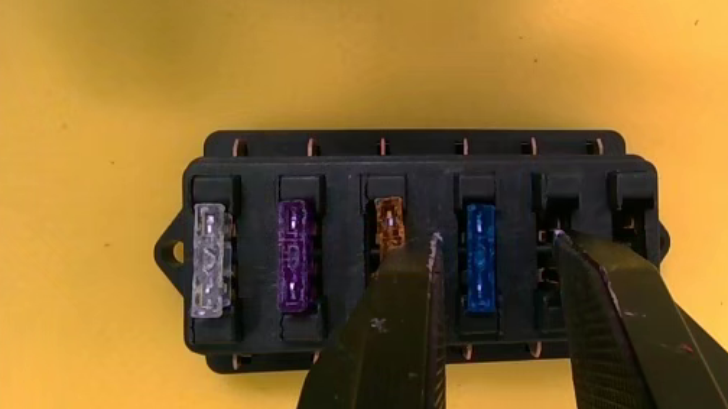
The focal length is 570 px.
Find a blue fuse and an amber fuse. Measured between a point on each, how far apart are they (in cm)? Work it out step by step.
Blue fuse: at (480, 257), depth ≈ 11.1 cm
Amber fuse: at (387, 223), depth ≈ 11.0 cm
Gap across the image ≈ 1.9 cm
Depth gap = 11.1 - 11.0 = 0.1 cm
Total distance = √(gap across the image² + depth gap²) = √(1.9² + 0.1²) = 1.9 cm
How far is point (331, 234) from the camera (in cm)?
11.0
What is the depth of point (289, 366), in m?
0.12
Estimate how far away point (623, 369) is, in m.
0.06
